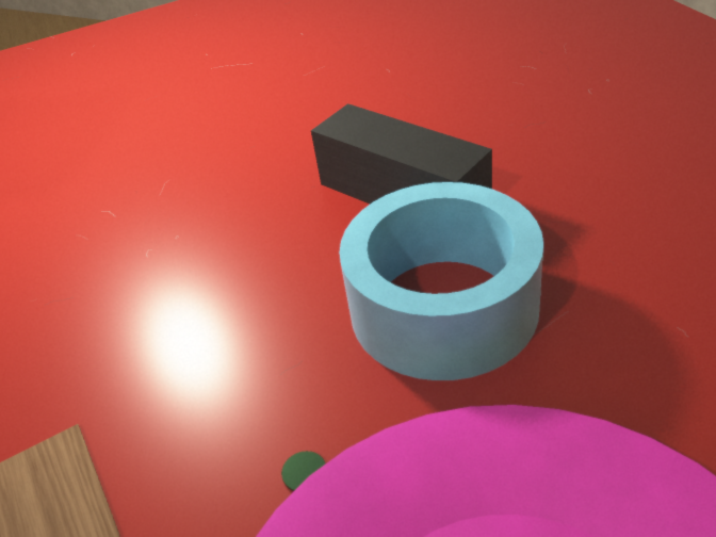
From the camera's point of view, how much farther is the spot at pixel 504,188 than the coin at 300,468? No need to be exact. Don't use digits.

six inches

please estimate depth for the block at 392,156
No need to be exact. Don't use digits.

eighteen inches

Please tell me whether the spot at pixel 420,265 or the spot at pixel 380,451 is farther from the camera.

the spot at pixel 420,265

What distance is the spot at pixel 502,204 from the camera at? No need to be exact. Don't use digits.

sixteen inches

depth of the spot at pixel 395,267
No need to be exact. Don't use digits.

seventeen inches

